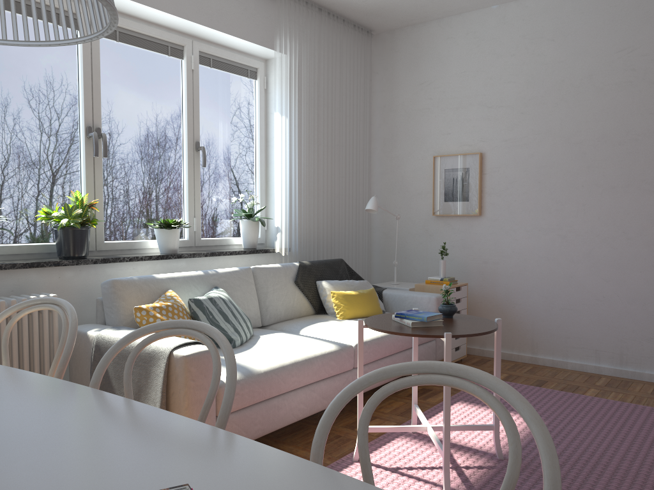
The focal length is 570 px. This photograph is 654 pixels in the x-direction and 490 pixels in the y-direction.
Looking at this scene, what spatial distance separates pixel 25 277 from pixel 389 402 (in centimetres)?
222

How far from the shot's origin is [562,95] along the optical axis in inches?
171

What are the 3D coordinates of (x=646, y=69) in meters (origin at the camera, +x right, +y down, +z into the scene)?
(2.25, -1.31, 3.99)

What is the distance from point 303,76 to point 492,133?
5.33ft

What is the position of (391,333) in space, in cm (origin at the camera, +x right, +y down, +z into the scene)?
(28, 34, 244)

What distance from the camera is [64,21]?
0.71m

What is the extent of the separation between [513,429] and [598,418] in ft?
9.46

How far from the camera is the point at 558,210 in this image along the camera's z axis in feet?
14.4

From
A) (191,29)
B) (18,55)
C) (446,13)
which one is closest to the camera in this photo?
(18,55)

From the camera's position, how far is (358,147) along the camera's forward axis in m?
5.10

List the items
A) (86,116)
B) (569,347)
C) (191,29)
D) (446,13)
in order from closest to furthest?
(86,116) < (191,29) < (569,347) < (446,13)

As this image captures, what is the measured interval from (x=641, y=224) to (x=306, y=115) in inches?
103

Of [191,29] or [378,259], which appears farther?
[378,259]

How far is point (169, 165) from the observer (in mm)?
3903

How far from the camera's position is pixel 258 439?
117 inches

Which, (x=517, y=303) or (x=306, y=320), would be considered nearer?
(x=306, y=320)

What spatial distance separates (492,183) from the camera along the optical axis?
4713 mm

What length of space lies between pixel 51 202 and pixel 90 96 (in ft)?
2.24

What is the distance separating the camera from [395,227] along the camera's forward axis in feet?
17.4

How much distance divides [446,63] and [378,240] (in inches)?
66.9

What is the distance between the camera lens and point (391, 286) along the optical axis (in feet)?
15.7

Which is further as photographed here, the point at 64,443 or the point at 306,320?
the point at 306,320

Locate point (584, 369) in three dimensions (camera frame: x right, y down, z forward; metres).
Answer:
(1.96, 0.87, 4.32)
